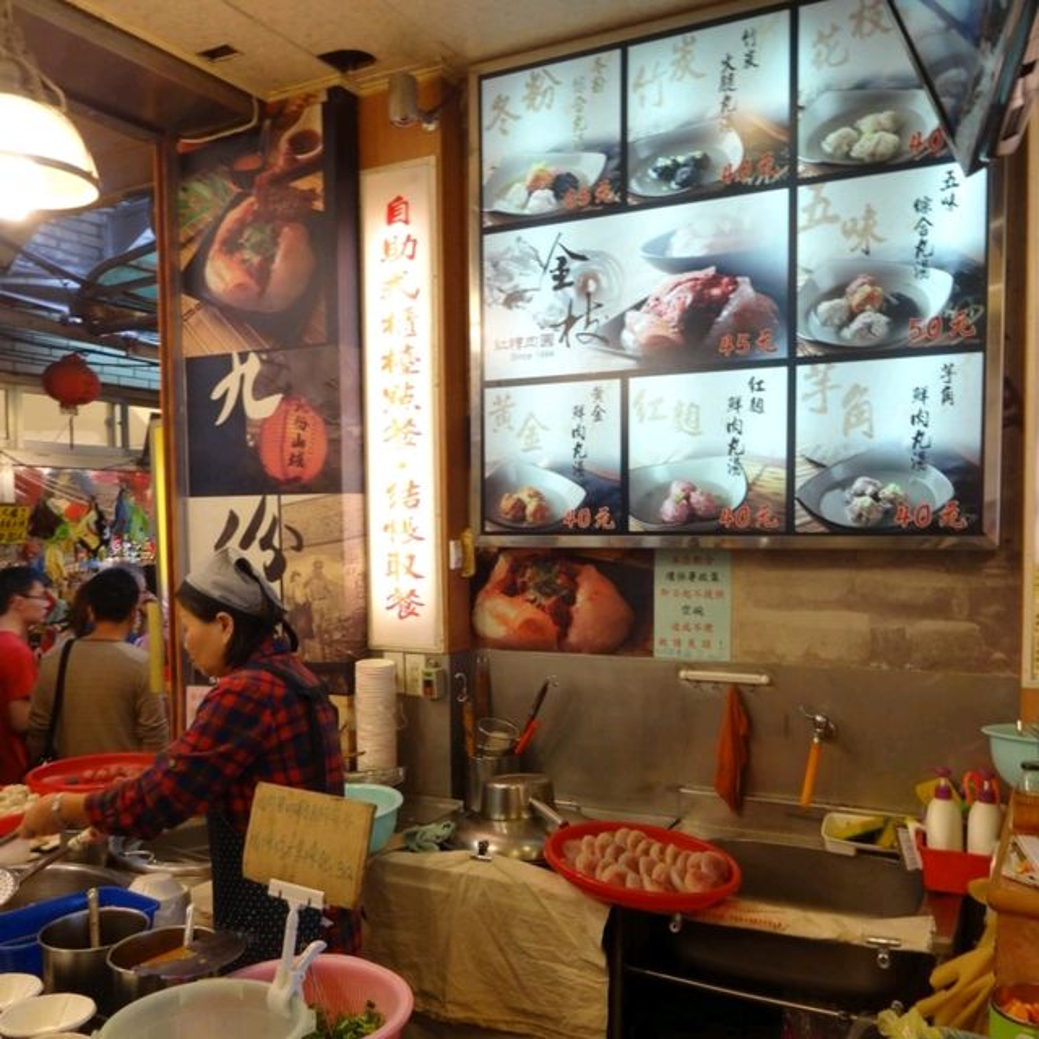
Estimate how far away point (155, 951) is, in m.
1.61
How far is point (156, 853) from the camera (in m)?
2.81
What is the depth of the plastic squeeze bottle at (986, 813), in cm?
235.2
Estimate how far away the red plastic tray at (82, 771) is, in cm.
272.5
